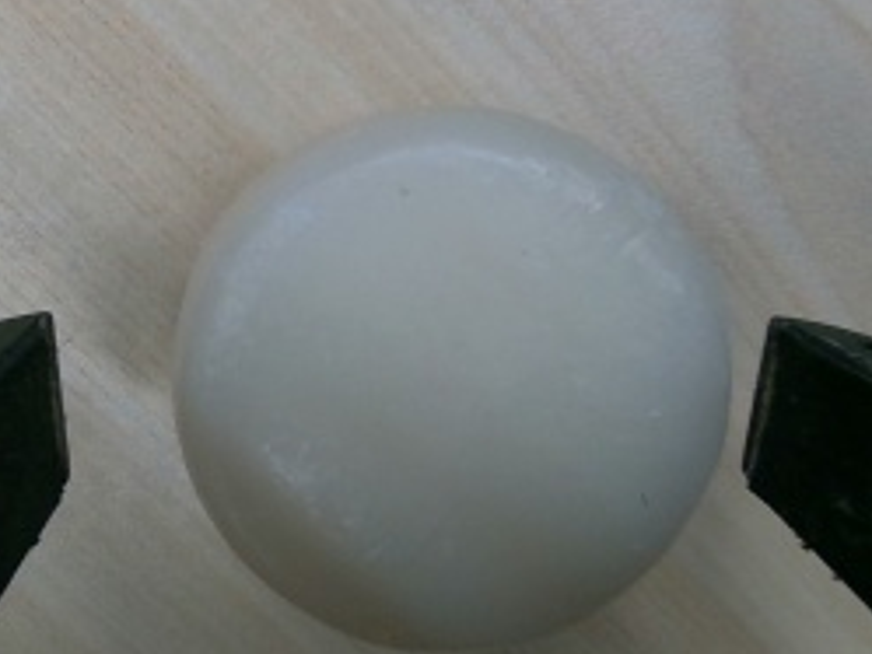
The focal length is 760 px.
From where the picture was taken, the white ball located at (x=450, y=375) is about 8.1 centimeters away.
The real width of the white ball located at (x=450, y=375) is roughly 6.2 centimeters.
